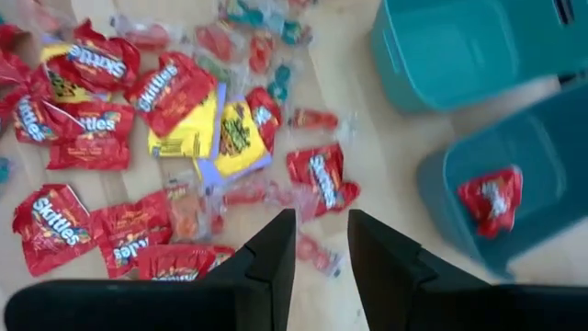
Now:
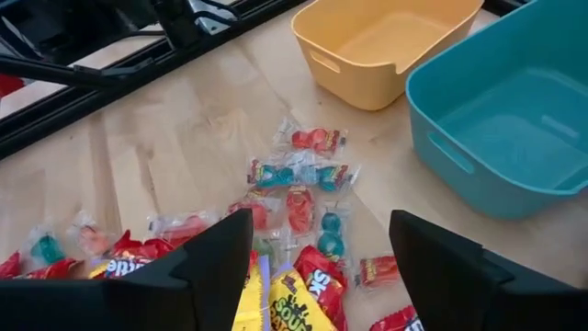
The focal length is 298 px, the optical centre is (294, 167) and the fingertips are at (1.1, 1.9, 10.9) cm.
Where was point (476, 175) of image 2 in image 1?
[399, 76]
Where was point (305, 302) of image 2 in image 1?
[248, 126]
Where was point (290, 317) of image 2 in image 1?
[235, 133]
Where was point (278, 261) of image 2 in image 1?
[233, 91]
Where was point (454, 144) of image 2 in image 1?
[396, 48]
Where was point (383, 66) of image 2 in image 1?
out of view
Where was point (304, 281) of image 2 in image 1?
[251, 111]
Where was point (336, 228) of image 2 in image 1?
[285, 79]
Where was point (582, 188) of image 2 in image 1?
[456, 107]
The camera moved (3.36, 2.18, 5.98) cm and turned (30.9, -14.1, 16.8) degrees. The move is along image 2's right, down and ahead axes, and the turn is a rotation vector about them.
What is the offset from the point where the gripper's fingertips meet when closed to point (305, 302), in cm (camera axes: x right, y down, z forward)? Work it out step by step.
Same point in image 1: (248, 126)
Lens distortion: small
Without the rotation = (248, 126) rotated by (-30.9, 14.1, -16.8) degrees = (337, 297)
Shift in x = 337 - 305 = 32 px
Pixels from centre = 337 - 294 = 43 px
Depth = (focal length · move right - pixels from centre · move ahead) / shift = (298 · 3.36 - 43 · 5.98) / 32 = (1001.28 - 257.14) / 32 = 744.14 / 32 = 23.3 cm
Right of the camera = (x - centre x) · depth / focal length = (305 - 294) · 23.3 / 298 = 0.9 cm
Down from the camera = (y - centre y) · depth / focal length = (302 - 167) · 23.3 / 298 = 10.6 cm
From the fingertips = (right, down, depth) - fingertips = (0.9, 10.6, 23.3) - (1.1, 1.9, 10.9) = (-0.2, 8.7, 12.4) cm
Is that point where the fingertips would close? no
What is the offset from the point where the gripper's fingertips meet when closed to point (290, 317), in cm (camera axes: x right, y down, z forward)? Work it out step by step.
Same point in image 1: (235, 133)
Lens distortion: small
Without the rotation = (235, 133) rotated by (-30.9, 14.1, -16.8) degrees = (325, 309)
Shift in x = 325 - 290 = 35 px
Pixels from centre = 325 - 294 = 31 px
Depth = (focal length · move right - pixels from centre · move ahead) / shift = (298 · 3.36 - 31 · 5.98) / 35 = (1001.28 - 185.38) / 35 = 815.9 / 35 = 23.3 cm
Right of the camera = (x - centre x) · depth / focal length = (290 - 294) · 23.3 / 298 = -0.3 cm
Down from the camera = (y - centre y) · depth / focal length = (317 - 167) · 23.3 / 298 = 11.7 cm
From the fingertips = (right, down, depth) - fingertips = (-0.3, 11.7, 23.3) - (1.1, 1.9, 10.9) = (-1.4, 9.8, 12.4) cm
Is that point where the fingertips would close? no
